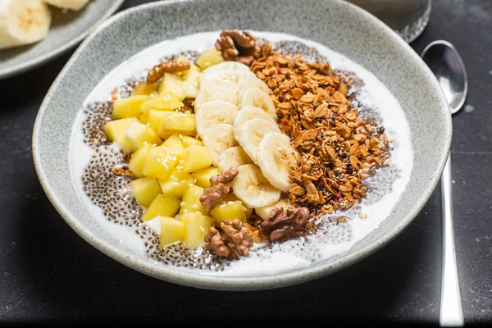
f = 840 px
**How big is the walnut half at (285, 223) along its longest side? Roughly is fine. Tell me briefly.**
The overall length of the walnut half at (285, 223) works out to 23 mm.

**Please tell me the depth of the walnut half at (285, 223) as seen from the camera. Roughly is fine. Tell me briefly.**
Seen from the camera, the walnut half at (285, 223) lies at a depth of 393 mm.

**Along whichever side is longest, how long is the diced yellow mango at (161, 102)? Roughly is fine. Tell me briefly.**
The actual length of the diced yellow mango at (161, 102) is close to 21 mm.

